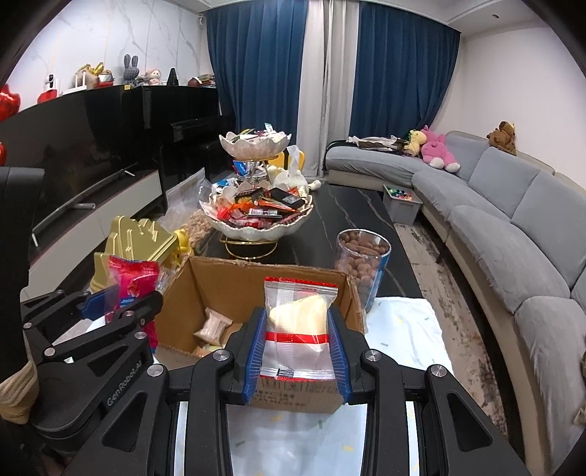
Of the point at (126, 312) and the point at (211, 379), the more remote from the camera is the point at (126, 312).
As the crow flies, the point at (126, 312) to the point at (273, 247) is 0.49 m.
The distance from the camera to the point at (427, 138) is 1.93 m.
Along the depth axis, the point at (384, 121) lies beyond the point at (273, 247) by 1.52 m.
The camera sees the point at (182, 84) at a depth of 1.73 m.
